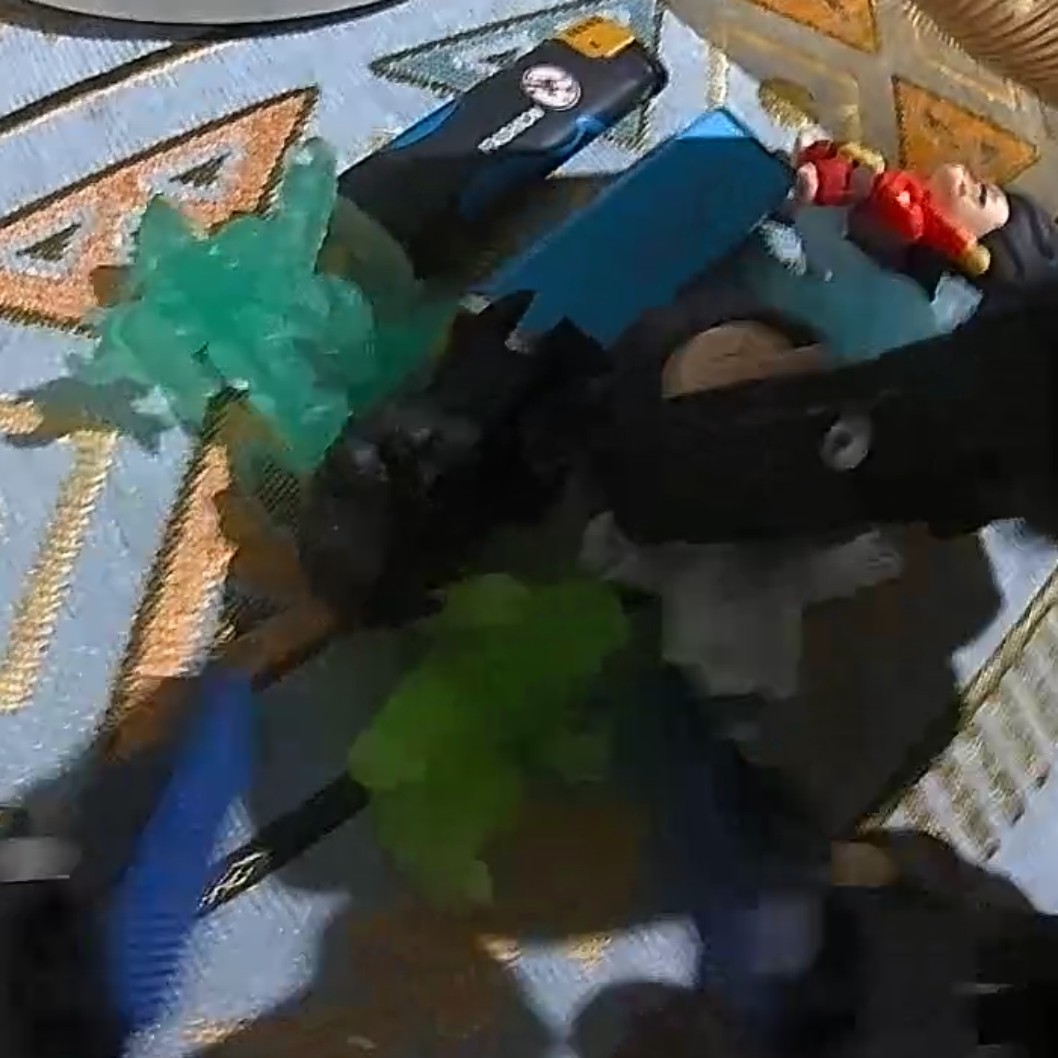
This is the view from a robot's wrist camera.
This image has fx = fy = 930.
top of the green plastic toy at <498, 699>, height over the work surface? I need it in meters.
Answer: 0.016
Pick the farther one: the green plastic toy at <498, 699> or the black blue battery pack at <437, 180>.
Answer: black blue battery pack
